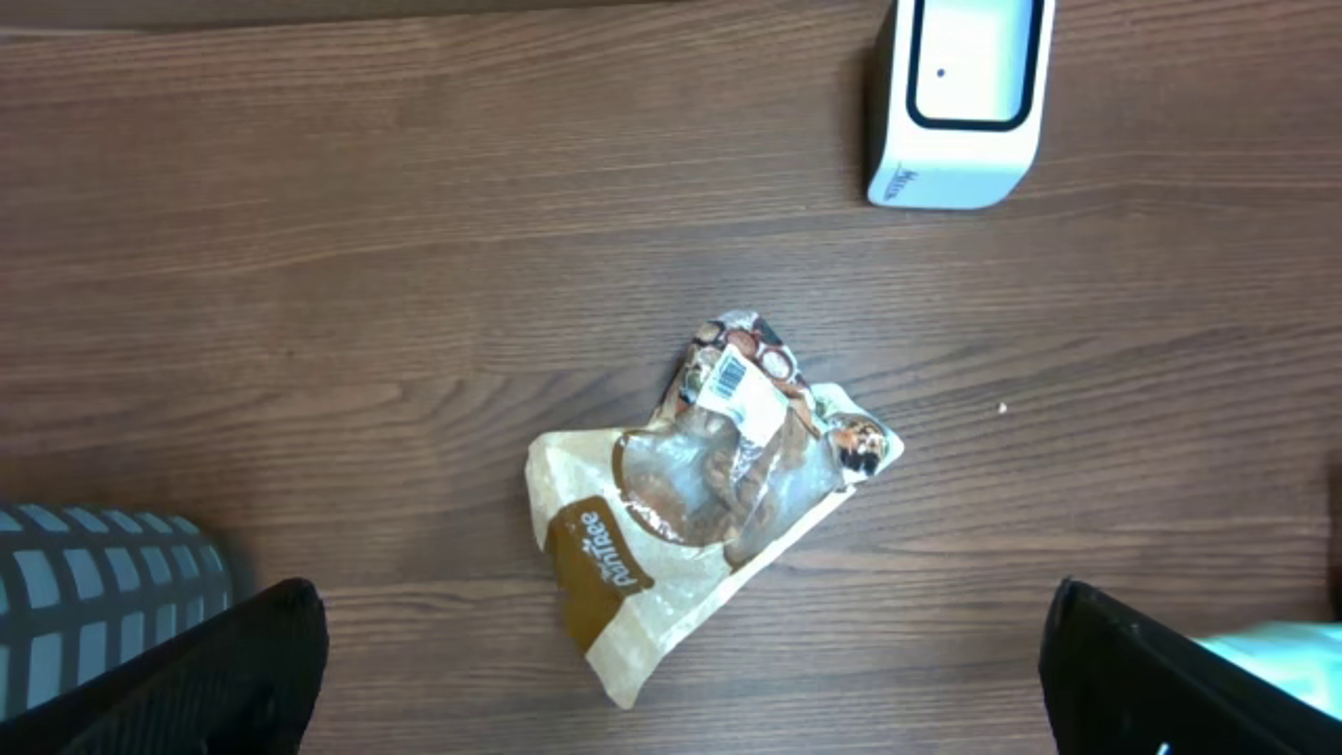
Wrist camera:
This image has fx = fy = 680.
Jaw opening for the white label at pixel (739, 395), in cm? 3.0 cm wide.
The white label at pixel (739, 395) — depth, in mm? Maybe 378 mm.
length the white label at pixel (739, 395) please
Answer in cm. close to 4.8 cm
